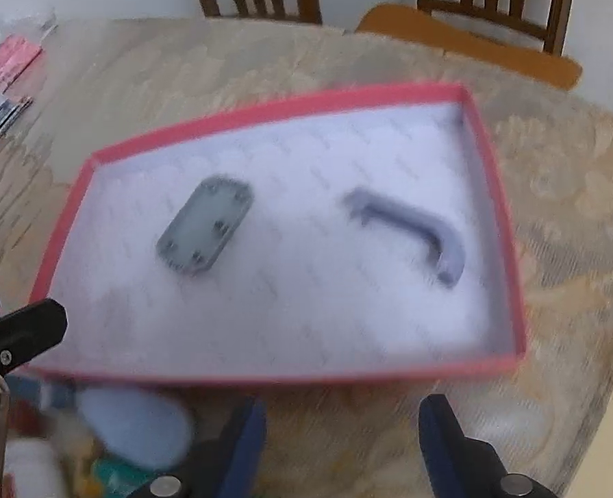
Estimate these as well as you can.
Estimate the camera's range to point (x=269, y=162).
277 millimetres.
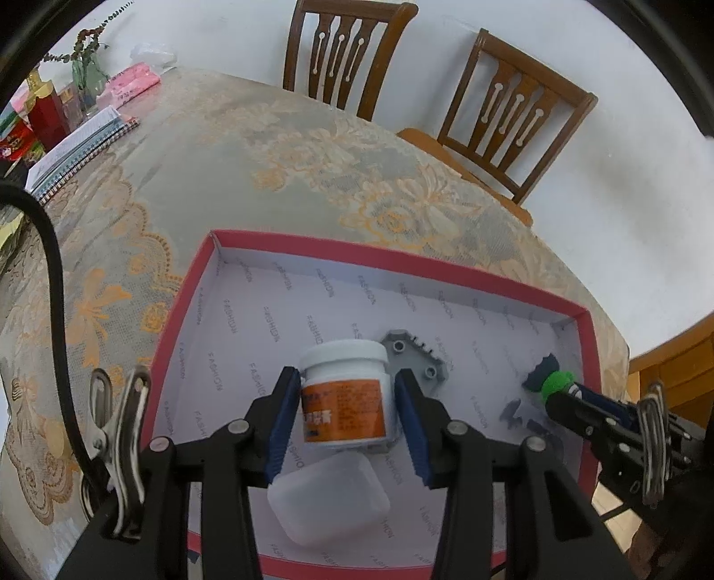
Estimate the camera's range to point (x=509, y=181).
696 millimetres.
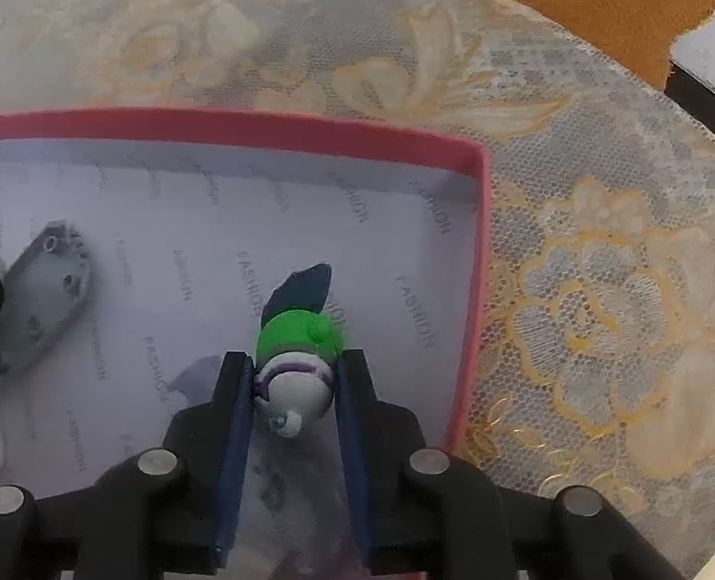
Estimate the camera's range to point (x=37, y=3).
246 millimetres.
